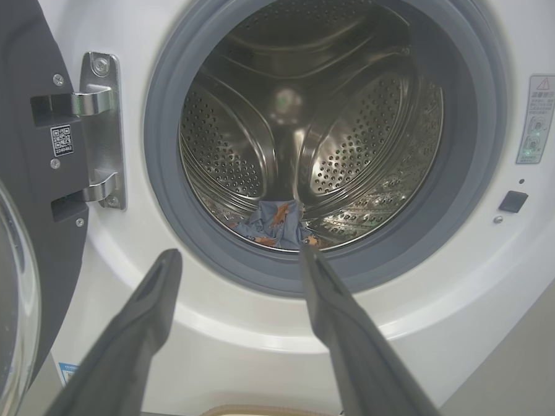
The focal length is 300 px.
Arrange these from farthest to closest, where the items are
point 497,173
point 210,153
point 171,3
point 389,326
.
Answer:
point 210,153 > point 389,326 > point 497,173 > point 171,3

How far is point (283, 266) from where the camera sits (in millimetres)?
374

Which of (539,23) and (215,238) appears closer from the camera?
(539,23)

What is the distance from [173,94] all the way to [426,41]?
0.219m

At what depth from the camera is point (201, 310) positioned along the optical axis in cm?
35.7

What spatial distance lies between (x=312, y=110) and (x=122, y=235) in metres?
0.397

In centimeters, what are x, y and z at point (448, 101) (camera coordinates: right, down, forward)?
(16.4, -10.3, 30.0)

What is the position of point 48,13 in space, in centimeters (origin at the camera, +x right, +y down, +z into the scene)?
(-15.3, -13.1, 17.8)

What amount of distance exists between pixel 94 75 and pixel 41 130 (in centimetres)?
6.9

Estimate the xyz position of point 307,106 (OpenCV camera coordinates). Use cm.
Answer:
(5.5, -18.3, 54.8)

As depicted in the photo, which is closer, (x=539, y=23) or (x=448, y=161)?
(x=539, y=23)

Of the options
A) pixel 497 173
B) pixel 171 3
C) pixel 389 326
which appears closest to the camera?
pixel 171 3

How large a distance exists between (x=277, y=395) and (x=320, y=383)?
65 millimetres

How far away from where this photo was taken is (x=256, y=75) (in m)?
0.513

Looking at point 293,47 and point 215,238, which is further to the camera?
point 293,47

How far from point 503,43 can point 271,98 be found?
14.16 inches

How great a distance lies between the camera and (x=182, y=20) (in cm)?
20.6

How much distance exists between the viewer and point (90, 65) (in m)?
0.211

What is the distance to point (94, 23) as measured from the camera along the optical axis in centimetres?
19.8

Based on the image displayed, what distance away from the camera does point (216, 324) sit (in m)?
0.365

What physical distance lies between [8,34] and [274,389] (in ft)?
1.528

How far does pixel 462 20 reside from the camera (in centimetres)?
21.8

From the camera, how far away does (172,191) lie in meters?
0.275
